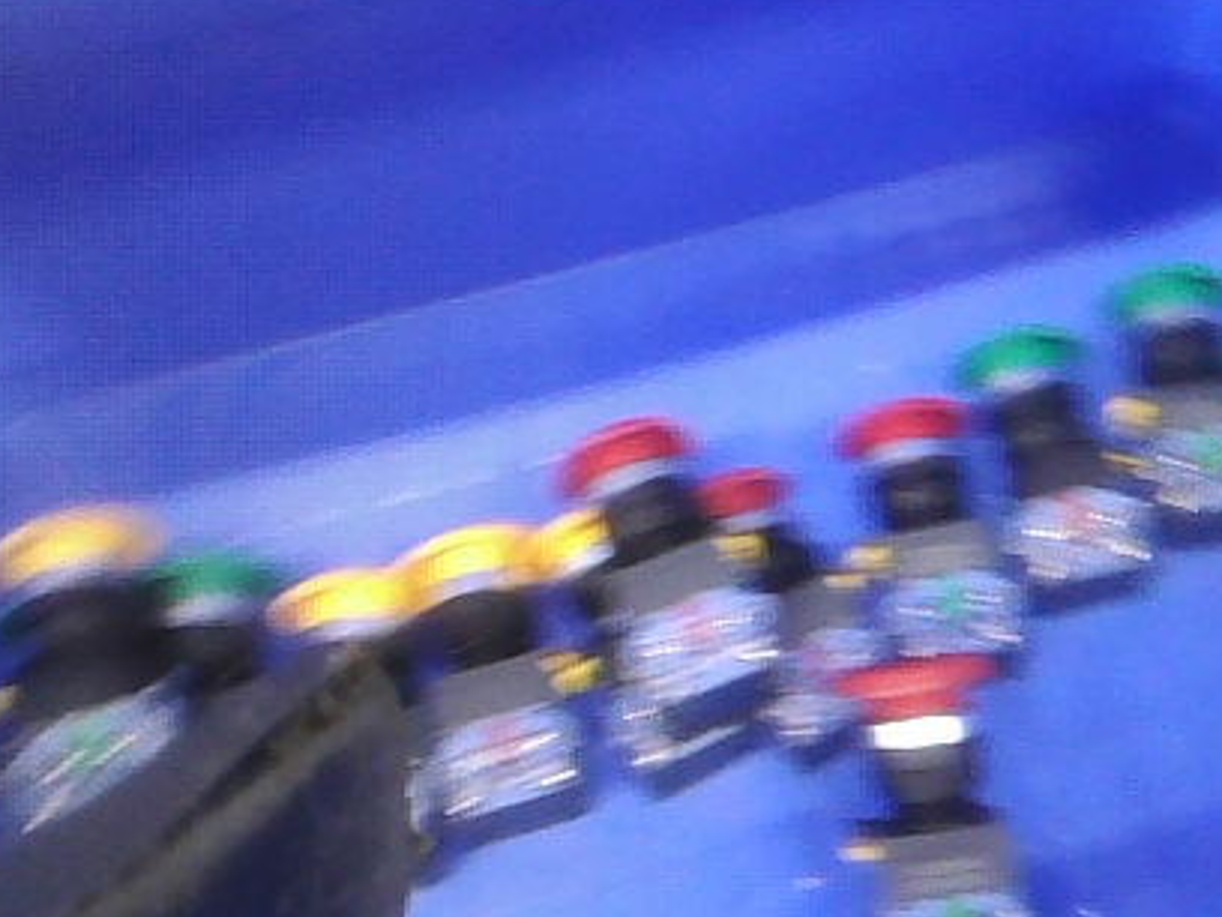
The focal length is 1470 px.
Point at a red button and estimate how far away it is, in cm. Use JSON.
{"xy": [642, 439], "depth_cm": 38.0}
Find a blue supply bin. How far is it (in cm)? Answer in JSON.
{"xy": [324, 169], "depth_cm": 40.4}
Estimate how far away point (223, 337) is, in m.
0.45
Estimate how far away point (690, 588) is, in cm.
36.0
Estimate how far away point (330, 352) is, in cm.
46.0
